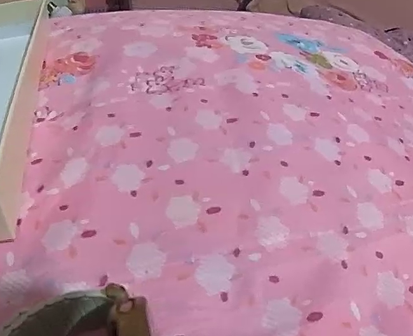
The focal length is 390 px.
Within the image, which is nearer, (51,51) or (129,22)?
(51,51)

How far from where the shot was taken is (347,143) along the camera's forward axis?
0.710 ft

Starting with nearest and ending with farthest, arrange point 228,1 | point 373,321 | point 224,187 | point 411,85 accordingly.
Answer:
point 373,321
point 224,187
point 411,85
point 228,1

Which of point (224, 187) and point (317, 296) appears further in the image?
point (224, 187)

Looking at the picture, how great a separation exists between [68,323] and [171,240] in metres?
0.06

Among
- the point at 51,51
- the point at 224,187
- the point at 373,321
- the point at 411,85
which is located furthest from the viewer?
the point at 411,85

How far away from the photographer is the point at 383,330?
133 mm

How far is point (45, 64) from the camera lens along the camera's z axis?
269 mm

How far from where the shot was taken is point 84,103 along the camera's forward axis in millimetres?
224

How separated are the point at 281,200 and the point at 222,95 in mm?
85

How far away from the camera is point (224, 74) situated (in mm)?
253

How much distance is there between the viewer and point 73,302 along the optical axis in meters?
0.11

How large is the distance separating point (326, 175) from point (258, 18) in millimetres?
246

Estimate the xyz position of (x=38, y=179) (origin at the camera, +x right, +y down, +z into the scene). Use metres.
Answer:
(-0.080, 0.004, 0.176)

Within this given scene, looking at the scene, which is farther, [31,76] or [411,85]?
[411,85]

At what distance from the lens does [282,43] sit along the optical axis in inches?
12.79

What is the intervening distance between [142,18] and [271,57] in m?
0.13

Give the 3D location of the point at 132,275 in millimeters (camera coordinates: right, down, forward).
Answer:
(-28, 40, 140)

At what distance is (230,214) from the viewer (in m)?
0.17

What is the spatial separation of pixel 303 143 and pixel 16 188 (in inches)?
5.77

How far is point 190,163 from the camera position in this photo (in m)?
0.19

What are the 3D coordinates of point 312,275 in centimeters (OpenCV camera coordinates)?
(4.3, 4.1, 14.8)

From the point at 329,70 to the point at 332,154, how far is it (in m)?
0.12
